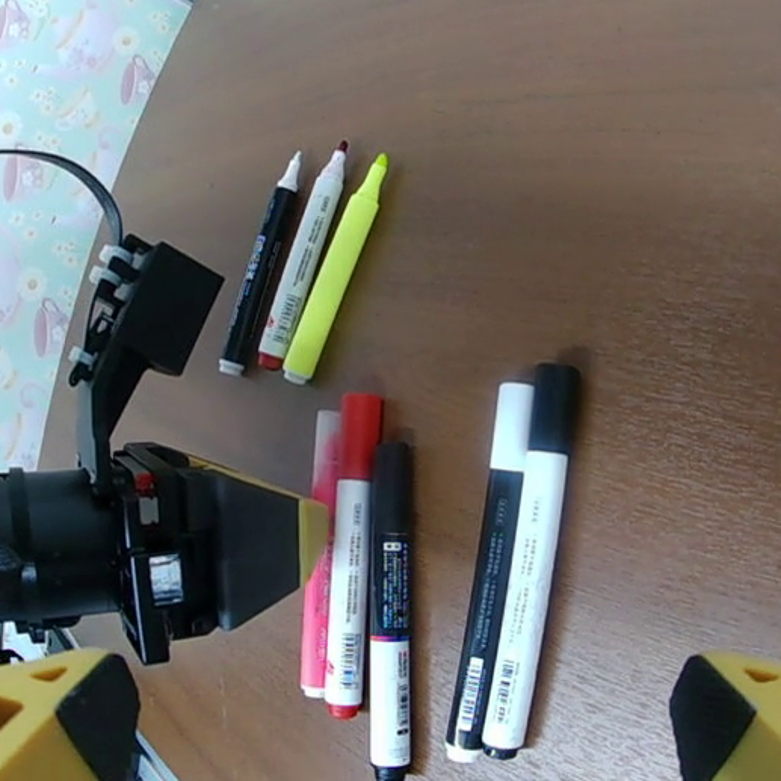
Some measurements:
Query: Does the white pen seen at (325, 195) sit sideways between the white cap seen at (514, 405) and the image's right edge?
Result: No
Query: Which way, left or right, should a helper shove the black pen seen at (245, 319), as seen by the camera, so the gap between it and the gripper grows?
Result: Left
Query: If the image were flipped vertically, which would be further left, the white cap seen at (514, 405) or the yellow pen seen at (321, 310)?
Result: The yellow pen
